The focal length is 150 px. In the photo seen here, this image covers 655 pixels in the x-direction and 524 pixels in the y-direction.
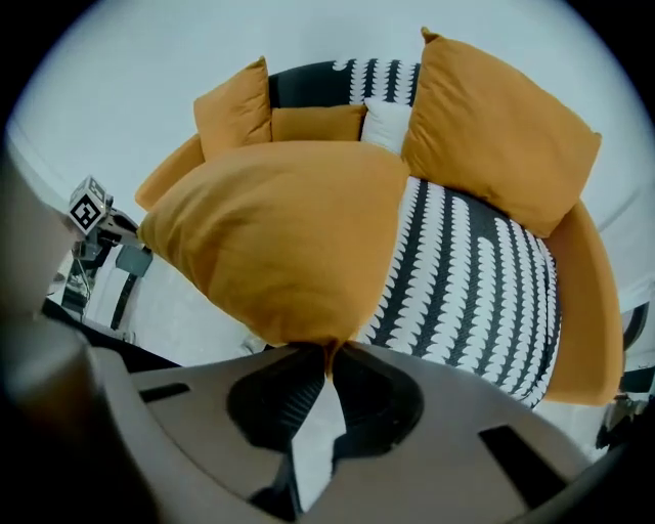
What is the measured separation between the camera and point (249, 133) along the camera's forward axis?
1.389 ft

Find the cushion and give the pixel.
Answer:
[276,235]

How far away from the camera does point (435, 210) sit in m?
0.29

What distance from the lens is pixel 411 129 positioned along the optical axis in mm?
270

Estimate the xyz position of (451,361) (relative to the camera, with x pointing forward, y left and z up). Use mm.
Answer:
(190, -205, -166)

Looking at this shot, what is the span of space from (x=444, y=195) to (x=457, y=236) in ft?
0.39

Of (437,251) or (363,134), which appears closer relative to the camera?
(437,251)

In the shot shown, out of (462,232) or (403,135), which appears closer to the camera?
(462,232)

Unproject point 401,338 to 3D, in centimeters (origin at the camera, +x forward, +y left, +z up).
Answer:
(21.9, -11.6, -12.1)

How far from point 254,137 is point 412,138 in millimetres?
519

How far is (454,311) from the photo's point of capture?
0.695ft

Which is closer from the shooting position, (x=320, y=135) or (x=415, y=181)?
(x=415, y=181)

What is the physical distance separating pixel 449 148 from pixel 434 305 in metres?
0.33

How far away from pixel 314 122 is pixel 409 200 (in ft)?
1.25

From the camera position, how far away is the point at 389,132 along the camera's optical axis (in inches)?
13.09

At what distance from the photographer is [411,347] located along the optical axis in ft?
0.69

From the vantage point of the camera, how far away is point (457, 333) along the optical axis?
19.9 cm

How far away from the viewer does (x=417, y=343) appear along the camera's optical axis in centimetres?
21.1
